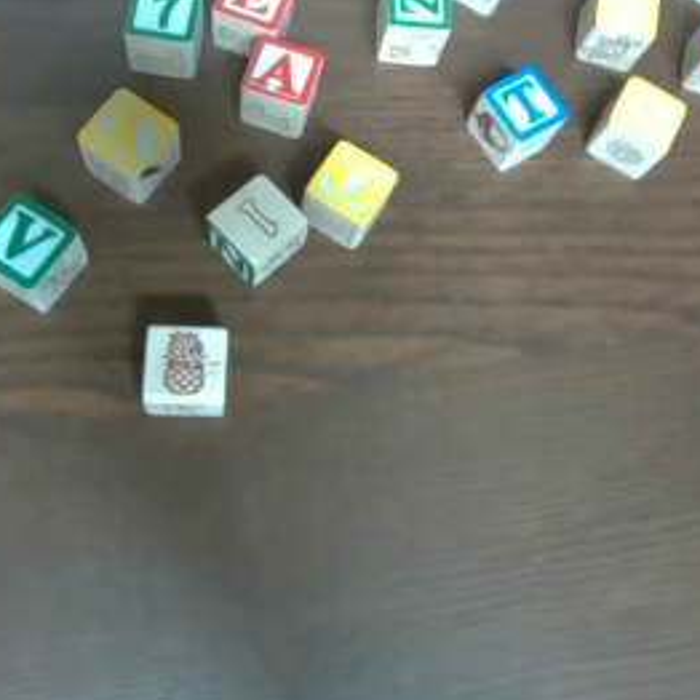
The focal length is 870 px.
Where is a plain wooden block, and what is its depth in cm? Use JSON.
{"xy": [621, 12], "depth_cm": 41.4}
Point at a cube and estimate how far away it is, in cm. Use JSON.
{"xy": [257, 225], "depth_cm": 35.0}
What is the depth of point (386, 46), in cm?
40.9
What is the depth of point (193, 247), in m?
0.374
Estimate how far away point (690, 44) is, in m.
0.439
